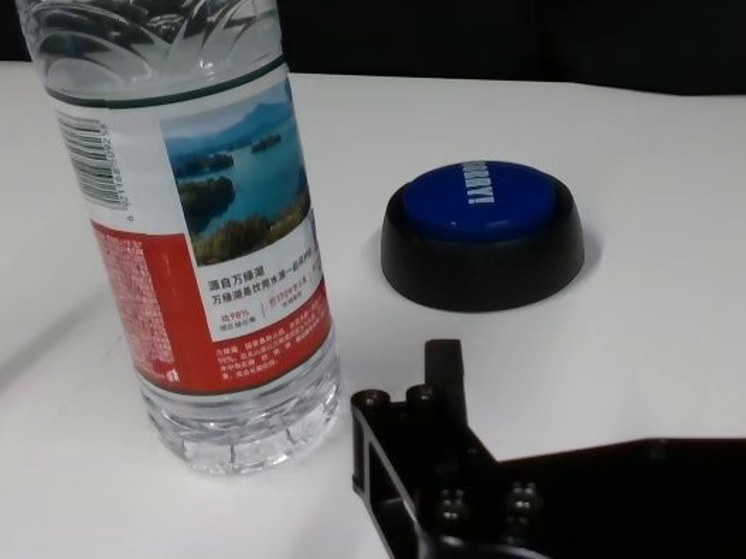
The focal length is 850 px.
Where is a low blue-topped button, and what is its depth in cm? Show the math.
Position in the image: (483, 201)
Edges: (402, 201), (555, 201)
Span in pixels = 555 - 402 = 153 px
Real span: about 6.3 cm
Distance from the camera = focal length * real span / span in pixels = 850 * 6.3 / 153 = 35.0 cm
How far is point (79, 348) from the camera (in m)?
0.34
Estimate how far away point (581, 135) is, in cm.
49.9
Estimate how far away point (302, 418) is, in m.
0.27
